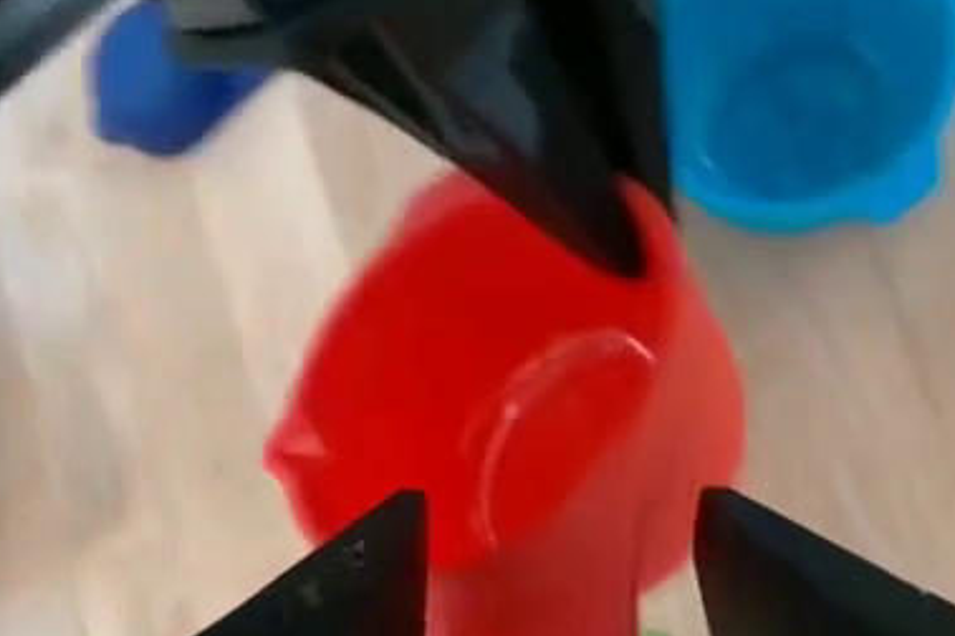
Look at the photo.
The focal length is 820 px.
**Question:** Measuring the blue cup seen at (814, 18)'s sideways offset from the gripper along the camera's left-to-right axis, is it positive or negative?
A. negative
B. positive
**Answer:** B

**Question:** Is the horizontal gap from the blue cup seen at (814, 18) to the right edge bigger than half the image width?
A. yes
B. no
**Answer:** B

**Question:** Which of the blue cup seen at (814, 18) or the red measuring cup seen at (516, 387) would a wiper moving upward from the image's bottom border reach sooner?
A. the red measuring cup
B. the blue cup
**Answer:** A

